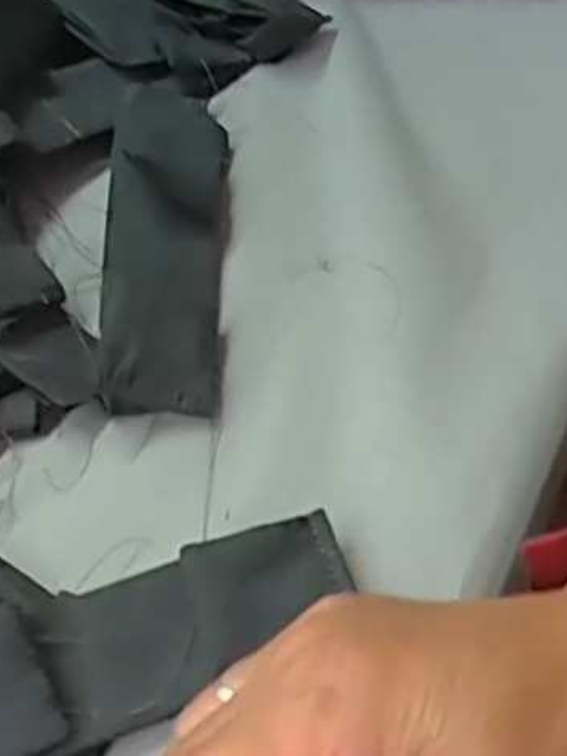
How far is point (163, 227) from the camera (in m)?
0.415
